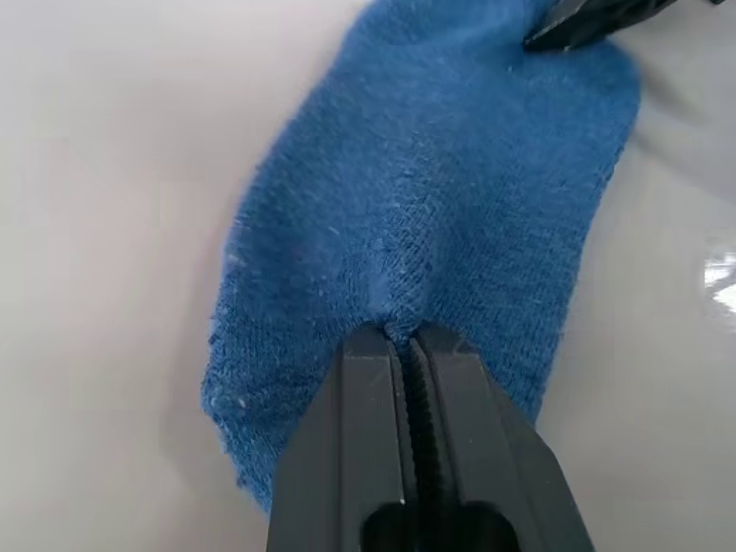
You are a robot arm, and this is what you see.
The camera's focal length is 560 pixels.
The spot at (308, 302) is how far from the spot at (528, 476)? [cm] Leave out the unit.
5.6
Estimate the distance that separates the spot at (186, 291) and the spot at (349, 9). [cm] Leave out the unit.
10.5
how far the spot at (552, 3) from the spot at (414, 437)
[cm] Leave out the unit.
14.8
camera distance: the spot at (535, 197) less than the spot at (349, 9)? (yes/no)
Yes.
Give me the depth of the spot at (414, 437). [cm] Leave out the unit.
7.5
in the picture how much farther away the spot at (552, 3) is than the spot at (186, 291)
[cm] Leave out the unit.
6.5
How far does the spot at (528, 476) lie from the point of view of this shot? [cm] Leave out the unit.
6.3
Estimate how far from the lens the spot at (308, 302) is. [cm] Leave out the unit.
10.7
